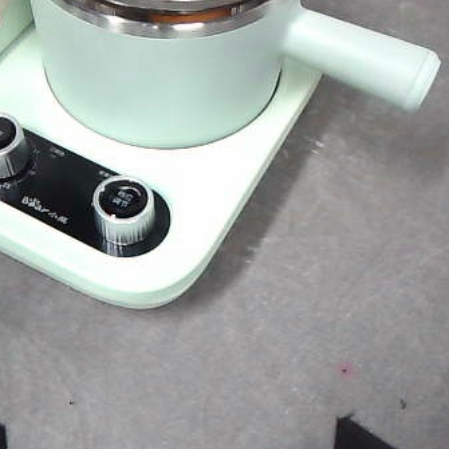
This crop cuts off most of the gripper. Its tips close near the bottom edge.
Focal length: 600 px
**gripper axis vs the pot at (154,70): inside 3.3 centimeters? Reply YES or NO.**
NO

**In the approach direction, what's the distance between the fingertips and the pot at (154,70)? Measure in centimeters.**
22.9 centimeters

